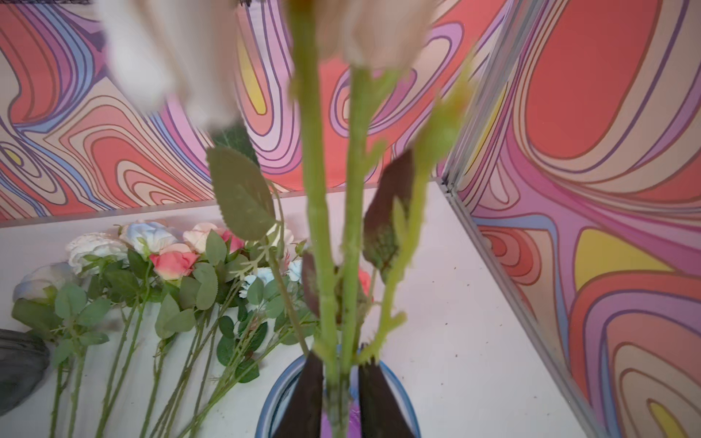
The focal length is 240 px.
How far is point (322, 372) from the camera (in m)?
0.085
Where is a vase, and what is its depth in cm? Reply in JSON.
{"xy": [283, 388], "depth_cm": 16.4}
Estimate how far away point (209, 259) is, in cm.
43.8
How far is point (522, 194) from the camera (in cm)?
45.6
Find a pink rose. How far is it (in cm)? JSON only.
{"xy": [176, 259], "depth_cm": 42.0}
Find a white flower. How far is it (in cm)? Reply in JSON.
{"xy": [93, 244], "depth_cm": 40.7}
